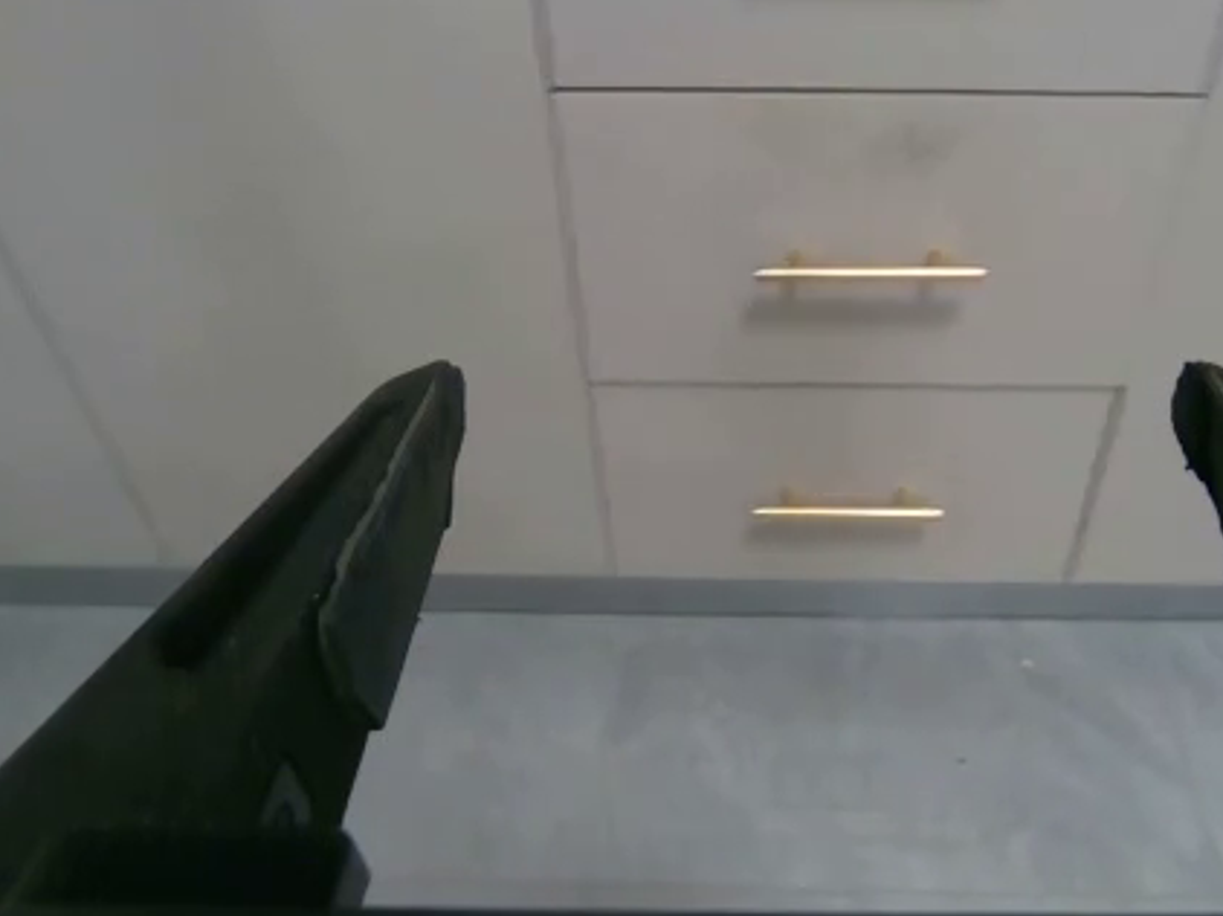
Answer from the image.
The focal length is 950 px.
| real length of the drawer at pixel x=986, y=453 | 14.8 in |
